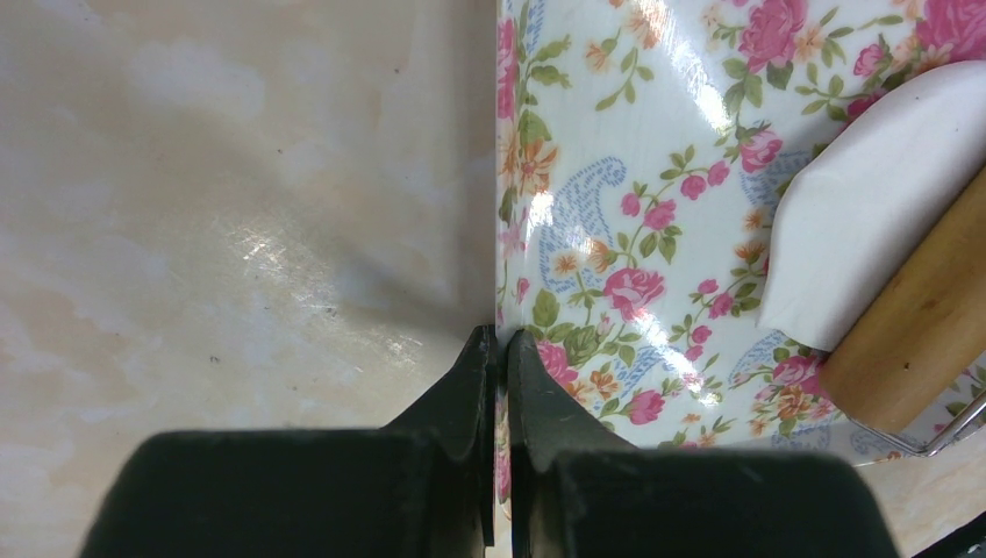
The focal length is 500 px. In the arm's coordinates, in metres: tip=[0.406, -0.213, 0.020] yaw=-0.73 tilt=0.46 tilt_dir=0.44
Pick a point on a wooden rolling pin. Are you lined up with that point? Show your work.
Wooden rolling pin: at (912, 343)
Where the gripper would land: (500, 341)
Offset right in the image ≈ 0.127 m
Offset up in the image ≈ -0.003 m
Image right, in the arm's axes = (cos(yaw), sin(yaw)) = (cos(-0.73), sin(-0.73)) = (0.745, -0.667)
Image up, in the arm's axes = (-sin(yaw), cos(yaw)) = (0.667, 0.745)
Move = offset right × image right + offset up × image up = 0.127 × (0.745, -0.667) + (-0.003) × (0.667, 0.745) = (0.093, -0.087) m
Target = tip + move = (0.406, -0.213) + (0.093, -0.087) = (0.499, -0.300) m
Length of the move = √(0.093² + (-0.087)²) = 0.127 m
Lined up (within 0.02 m)? 0.127 ≥ 0.02, so no
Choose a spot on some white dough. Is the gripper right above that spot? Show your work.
White dough: at (867, 198)
Where the gripper would land: (500, 341)
Offset right in the image ≈ 0.109 m
Offset up in the image ≈ 0.041 m
Image right, in the arm's axes = (cos(yaw), sin(yaw)) = (cos(-0.73), sin(-0.73)) = (0.745, -0.667)
Image up, in the arm's axes = (-sin(yaw), cos(yaw)) = (0.667, 0.745)
Move = offset right × image right + offset up × image up = 0.109 × (0.745, -0.667) + 0.041 × (0.667, 0.745) = (0.109, -0.042) m
Target = tip + move = (0.406, -0.213) + (0.109, -0.042) = (0.515, -0.255) m
Length of the move = √(0.109² + (-0.042)²) = 0.117 m
Lined up (within 0.02 m)? 0.117 ≥ 0.02, so no
